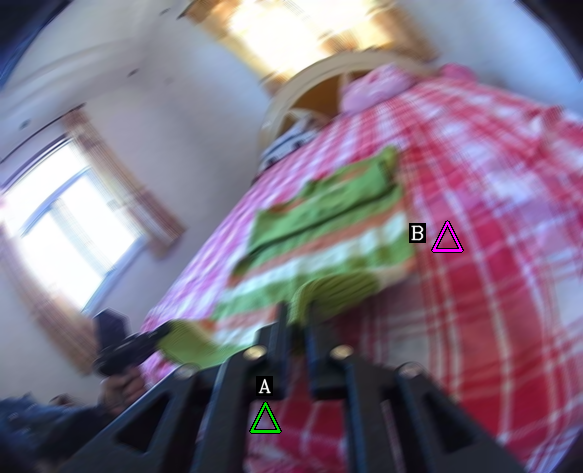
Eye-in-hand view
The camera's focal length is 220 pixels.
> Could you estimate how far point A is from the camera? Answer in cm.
About 19.5 cm.
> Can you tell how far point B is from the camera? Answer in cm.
About 19.4 cm.
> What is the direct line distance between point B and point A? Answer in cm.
About 27.7 cm.
